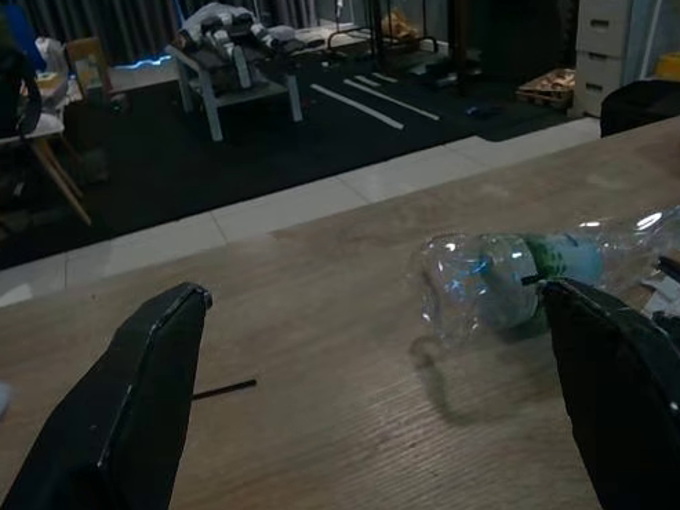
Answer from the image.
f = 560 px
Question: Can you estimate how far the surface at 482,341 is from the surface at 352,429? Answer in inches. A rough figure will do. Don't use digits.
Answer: Four inches.

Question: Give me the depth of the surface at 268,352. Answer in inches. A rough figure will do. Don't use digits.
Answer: Fifteen inches.

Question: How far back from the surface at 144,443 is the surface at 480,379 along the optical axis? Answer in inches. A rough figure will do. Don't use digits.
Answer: Ten inches.

